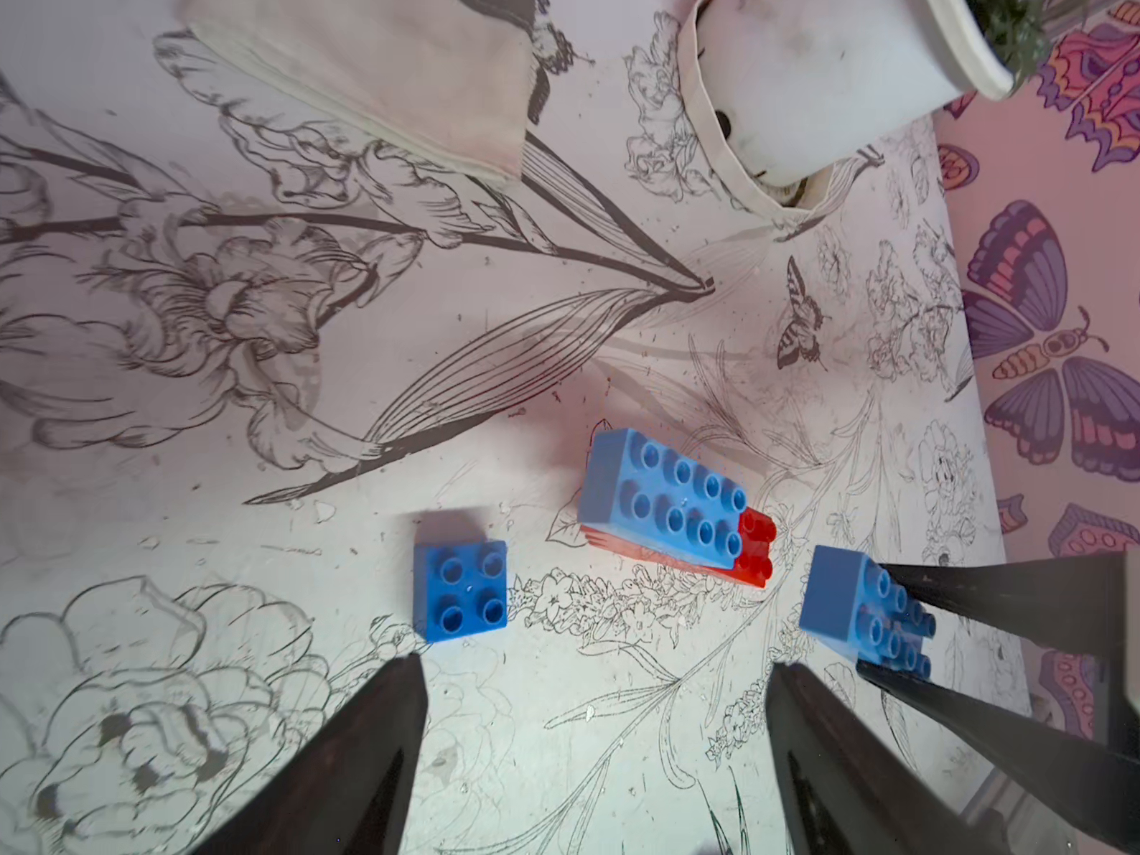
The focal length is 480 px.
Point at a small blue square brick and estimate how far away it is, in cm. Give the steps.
Location: (457, 572)
Opposite edges: (414, 593), (506, 590)
Apparent size = √((506 - 414)² + (593 - 590)²) = 92 px
Actual size ≈ 3.4 cm
Distance = focal length · actual size / apparent size = 480 · 3.4 / 92 = 17.7 cm
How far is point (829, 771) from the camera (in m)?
0.074
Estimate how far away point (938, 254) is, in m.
0.568
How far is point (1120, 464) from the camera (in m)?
0.526
